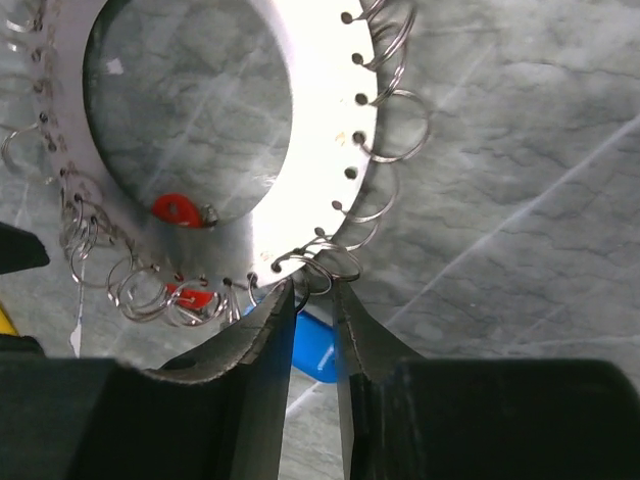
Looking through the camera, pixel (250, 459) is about 3 inches away.
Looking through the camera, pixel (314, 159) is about 5 inches away.
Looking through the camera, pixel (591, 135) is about 4 inches away.
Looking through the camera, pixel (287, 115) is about 5 inches away.
